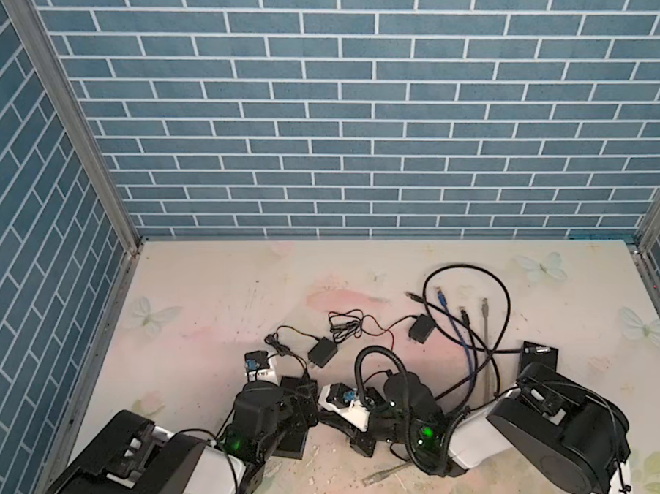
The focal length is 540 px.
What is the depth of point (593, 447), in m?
0.55
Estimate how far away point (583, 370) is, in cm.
103.0
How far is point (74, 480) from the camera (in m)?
0.48
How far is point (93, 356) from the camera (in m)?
1.10
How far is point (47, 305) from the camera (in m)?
0.96
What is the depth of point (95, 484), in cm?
48.0
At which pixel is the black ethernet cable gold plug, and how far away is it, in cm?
(424, 302), 111.4 cm
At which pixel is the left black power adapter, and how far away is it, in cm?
(325, 351), 103.0 cm
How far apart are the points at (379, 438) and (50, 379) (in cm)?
60.0
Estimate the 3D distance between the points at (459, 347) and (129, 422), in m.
0.67
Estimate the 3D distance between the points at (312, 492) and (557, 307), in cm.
62.5
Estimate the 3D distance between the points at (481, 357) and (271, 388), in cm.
44.0
